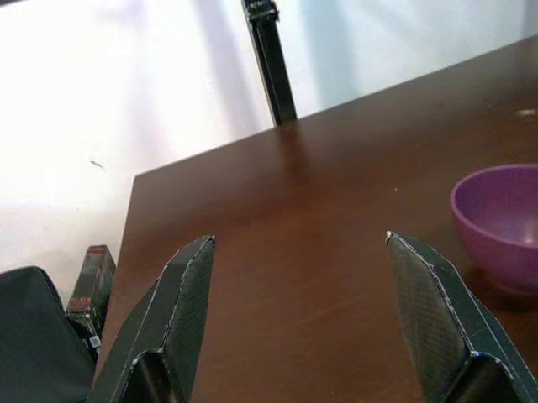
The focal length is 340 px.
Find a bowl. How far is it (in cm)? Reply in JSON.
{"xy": [503, 241], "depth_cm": 22.1}
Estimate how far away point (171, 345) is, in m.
0.071
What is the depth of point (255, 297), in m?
0.311
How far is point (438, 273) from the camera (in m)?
0.083
